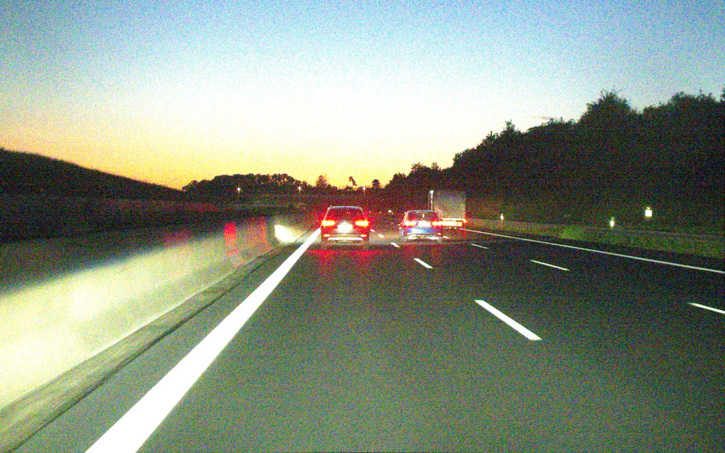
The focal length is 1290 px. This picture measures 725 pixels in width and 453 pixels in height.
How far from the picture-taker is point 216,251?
25594mm

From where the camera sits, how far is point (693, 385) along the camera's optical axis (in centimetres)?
1143

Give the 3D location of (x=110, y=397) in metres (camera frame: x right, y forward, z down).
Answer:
(-1.98, 10.30, 1.39)

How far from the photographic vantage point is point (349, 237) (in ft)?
145

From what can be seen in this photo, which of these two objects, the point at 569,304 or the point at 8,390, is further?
the point at 569,304

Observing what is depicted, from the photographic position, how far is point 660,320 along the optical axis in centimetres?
1796

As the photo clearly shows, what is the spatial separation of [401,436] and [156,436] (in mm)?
1642

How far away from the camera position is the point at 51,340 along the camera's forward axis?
11498 mm

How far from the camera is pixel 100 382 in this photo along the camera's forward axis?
11397 millimetres

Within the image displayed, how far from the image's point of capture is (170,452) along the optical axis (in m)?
8.18

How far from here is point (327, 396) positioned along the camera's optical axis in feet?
34.6

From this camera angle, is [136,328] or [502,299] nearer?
[136,328]

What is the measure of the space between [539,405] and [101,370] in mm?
4314

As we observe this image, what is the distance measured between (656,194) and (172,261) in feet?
206

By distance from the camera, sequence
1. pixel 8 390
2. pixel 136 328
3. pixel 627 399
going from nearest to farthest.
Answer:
pixel 8 390 < pixel 627 399 < pixel 136 328

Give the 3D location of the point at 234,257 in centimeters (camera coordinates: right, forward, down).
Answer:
(-284, 2931, 80)

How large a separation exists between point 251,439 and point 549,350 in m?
6.20

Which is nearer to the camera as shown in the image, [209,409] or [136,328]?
[209,409]

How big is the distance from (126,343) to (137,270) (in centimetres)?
211

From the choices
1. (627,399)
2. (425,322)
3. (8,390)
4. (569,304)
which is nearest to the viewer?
(8,390)

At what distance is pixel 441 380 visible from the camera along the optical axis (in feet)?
37.7

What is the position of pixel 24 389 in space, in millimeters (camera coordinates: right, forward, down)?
(-2593, 9999, 1286)

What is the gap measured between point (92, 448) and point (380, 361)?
5149 millimetres
